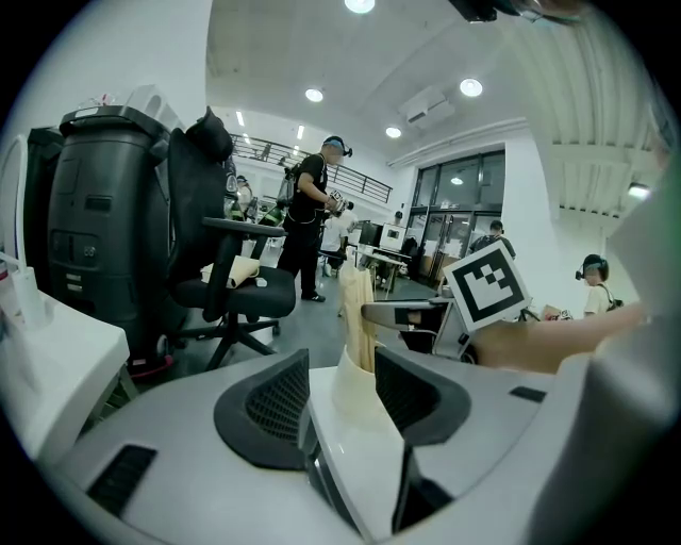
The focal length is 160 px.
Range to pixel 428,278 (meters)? about 4.84 m
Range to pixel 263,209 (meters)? about 4.96 m
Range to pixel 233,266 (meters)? about 0.58 m
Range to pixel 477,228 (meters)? about 3.66 m
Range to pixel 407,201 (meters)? about 5.60 m
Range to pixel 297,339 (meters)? about 1.04 m
